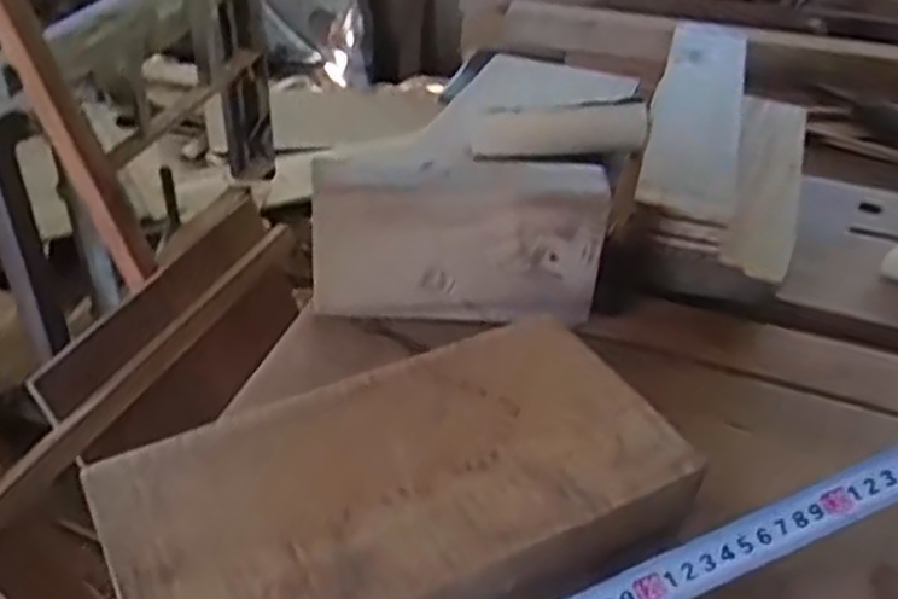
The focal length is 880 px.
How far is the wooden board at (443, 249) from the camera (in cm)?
52.0
